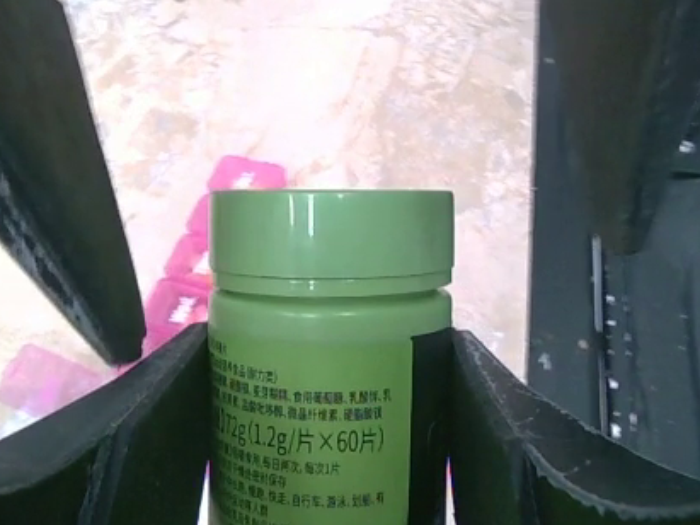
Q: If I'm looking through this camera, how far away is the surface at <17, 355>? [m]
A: 0.339 meters
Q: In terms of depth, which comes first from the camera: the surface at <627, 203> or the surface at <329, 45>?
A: The surface at <627, 203>
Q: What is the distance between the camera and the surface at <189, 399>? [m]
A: 0.123 meters
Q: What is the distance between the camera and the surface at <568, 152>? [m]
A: 0.411 meters
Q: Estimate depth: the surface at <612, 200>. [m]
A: 0.114 meters
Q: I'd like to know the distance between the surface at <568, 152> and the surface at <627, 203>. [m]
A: 0.320 meters
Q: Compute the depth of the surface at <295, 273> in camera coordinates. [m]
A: 0.113 meters
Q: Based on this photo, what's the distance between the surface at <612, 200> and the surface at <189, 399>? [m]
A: 0.083 meters
